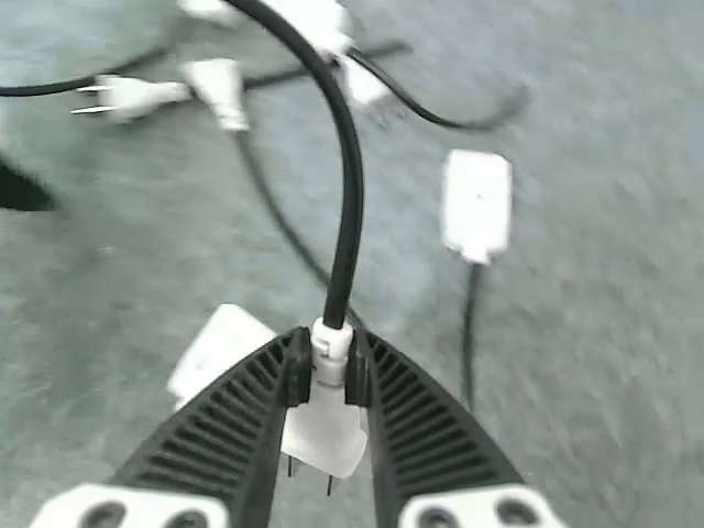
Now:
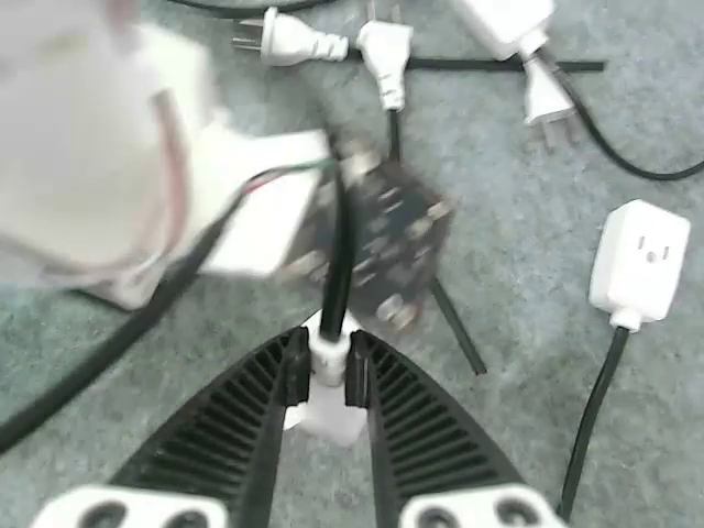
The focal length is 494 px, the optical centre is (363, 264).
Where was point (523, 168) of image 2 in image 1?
[364, 150]
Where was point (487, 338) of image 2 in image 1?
[369, 298]
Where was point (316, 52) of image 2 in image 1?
[156, 99]
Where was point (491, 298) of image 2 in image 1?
[363, 267]
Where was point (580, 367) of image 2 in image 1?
[453, 304]
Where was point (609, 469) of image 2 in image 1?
[495, 378]
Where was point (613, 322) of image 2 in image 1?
[467, 260]
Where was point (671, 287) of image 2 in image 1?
[504, 216]
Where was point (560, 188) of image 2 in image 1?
[400, 158]
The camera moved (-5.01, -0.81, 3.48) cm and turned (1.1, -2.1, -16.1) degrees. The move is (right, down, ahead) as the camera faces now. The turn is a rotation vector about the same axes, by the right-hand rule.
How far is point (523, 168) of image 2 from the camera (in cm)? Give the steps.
In image 1: (364, 150)
Lens distortion: small
Corrected for the turn = (364, 150) rotated by (-1.1, 2.1, 16.1) degrees = (412, 167)
Parallax in x = 412 - 523 = -111 px
Pixels from centre = 412 - 363 = 49 px
Depth = (focal length * move right - pixels from centre * move ahead) / parallax = (494 * (-5.01) - 49 * 3.48) / (-111) = (-2474.94 - 170.52) / (-111) = -2645.46 / (-111) = 23.8 cm
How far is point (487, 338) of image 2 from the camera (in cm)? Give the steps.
In image 1: (369, 298)
Lens distortion: small
Corrected for the turn = (369, 298) rotated by (-1.1, 2.1, 16.1) degrees = (376, 310)
Parallax in x = 376 - 487 = -111 px
Pixels from centre = 376 - 363 = 13 px
Depth = (focal length * move right - pixels from centre * move ahead) / parallax = (494 * (-5.01) - 13 * 3.48) / (-111) = (-2474.94 - 45.24) / (-111) = -2520.18 / (-111) = 22.7 cm
